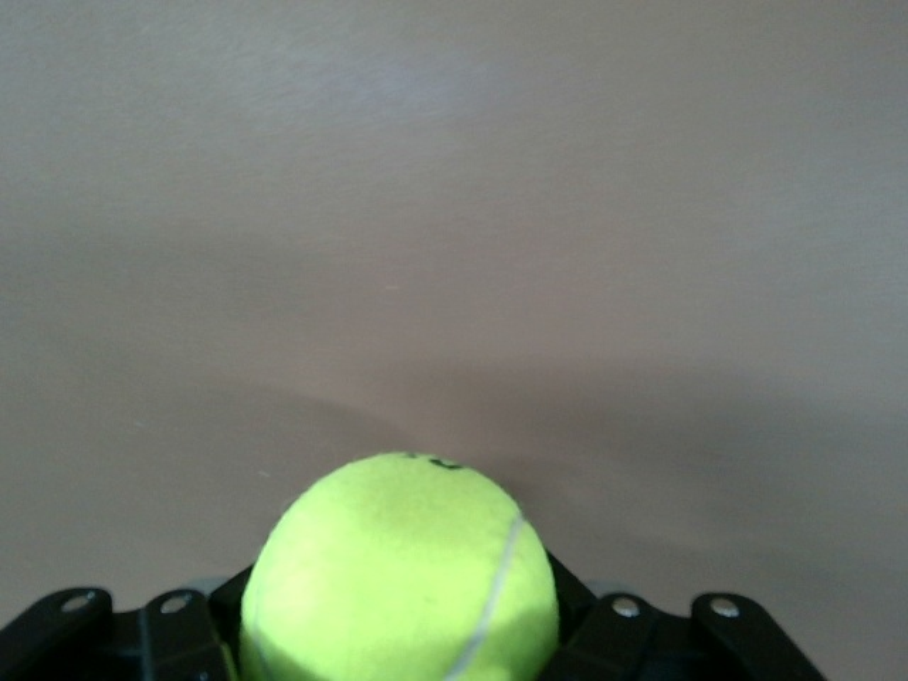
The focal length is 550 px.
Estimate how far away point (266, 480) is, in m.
0.171
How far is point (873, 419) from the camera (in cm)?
15.5
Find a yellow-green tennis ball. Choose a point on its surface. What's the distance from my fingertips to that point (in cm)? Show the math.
Where the fingertips would meet: at (421, 542), depth ≈ 16.4 cm
Yellow-green tennis ball: at (405, 571), depth ≈ 10.0 cm
Forward = object depth - fingertip depth = 10.0 - 16.4 = -6.4 cm
Right of the fingertips ≈ 0.1 cm
Down from the fingertips ≈ -1.8 cm
Total distance = sqrt(forward^2 + right^2 + down^2) = sqrt((-6.4)^2 + 0.1^2 + (-1.8)^2) = 6.6 cm
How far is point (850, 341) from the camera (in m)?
0.153
